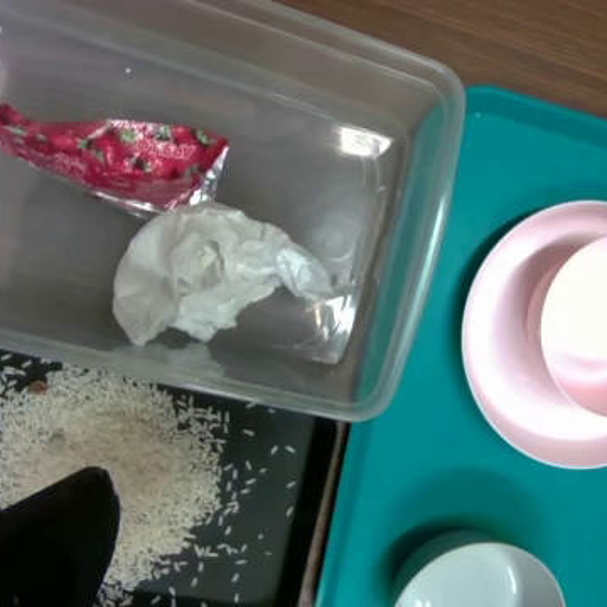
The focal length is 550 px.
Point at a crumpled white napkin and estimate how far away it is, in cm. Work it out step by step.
Position in the image: (220, 279)
Edges: (113, 302), (291, 239)
Apparent size = √((291 - 113)² + (302 - 239)²) = 189 px
Real size ≈ 10.6 cm
Distance from the camera = focal length · real size / apparent size = 550 · 10.6 / 189 = 30.8 cm
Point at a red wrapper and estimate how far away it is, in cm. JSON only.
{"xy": [102, 149], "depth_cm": 31.3}
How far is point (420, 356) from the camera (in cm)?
38.1
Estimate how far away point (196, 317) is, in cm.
32.6
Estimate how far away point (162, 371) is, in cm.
26.3
